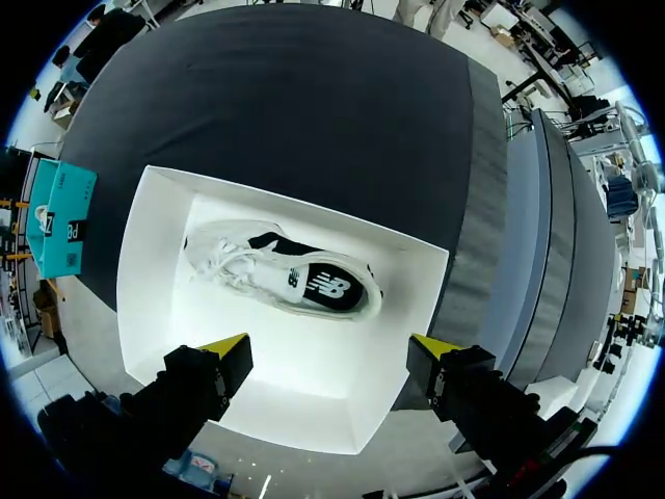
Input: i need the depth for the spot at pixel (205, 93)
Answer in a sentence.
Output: The spot at pixel (205, 93) has a depth from the camera of 31.6 cm.
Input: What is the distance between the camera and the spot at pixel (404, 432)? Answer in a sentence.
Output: From where the picture was taken, the spot at pixel (404, 432) is about 37.8 cm away.
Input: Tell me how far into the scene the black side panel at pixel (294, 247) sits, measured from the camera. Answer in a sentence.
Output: The distance from the camera to the black side panel at pixel (294, 247) comes out to 27.4 cm.
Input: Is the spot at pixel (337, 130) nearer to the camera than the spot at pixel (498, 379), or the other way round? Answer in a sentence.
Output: Weighing the spot at pixel (498, 379) against the spot at pixel (337, 130) for camera distance, the nearer is the spot at pixel (498, 379).
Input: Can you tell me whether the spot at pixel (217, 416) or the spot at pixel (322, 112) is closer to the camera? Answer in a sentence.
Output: In the comparison between the spot at pixel (217, 416) and the spot at pixel (322, 112), the closer to the camera is the spot at pixel (217, 416).
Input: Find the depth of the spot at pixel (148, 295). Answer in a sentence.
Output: The distance from the camera to the spot at pixel (148, 295) comes out to 25.3 cm.
